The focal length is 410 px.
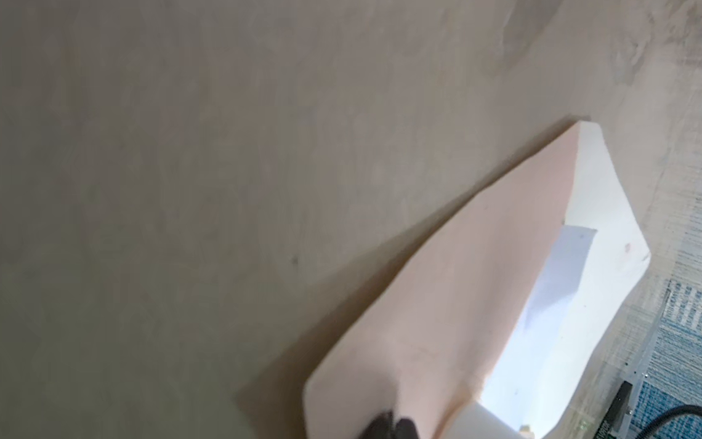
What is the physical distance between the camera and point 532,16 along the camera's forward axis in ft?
0.29

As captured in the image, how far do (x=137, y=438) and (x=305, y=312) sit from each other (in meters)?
0.03

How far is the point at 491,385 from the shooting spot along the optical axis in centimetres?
13.2

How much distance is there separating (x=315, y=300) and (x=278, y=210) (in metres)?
0.02

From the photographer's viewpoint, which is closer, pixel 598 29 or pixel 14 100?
pixel 14 100

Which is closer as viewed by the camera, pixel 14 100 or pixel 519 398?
pixel 14 100

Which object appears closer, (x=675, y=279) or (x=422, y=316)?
(x=422, y=316)

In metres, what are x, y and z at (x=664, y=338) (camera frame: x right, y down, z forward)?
(0.508, 0.180, 0.627)

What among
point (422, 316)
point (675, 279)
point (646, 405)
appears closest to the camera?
point (422, 316)

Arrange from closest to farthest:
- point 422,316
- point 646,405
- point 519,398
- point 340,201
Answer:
1. point 340,201
2. point 422,316
3. point 519,398
4. point 646,405

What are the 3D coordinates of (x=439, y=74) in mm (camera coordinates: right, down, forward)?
(16, -25, 74)

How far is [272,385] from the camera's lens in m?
0.07

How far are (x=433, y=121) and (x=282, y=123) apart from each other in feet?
0.11

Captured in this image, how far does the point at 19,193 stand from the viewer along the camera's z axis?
0.04 meters

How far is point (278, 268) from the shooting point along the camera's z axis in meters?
0.06

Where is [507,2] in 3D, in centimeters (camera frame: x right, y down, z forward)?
(3.2, -4.2, 8.1)

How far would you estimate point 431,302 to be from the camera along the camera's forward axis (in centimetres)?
9.3

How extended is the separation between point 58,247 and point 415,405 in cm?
8.3

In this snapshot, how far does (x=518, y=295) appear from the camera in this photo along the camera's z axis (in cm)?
12.5

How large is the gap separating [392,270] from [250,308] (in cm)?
3.0

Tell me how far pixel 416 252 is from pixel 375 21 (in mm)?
43

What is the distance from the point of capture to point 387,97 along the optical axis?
0.07 metres

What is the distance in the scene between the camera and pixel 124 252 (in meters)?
0.05
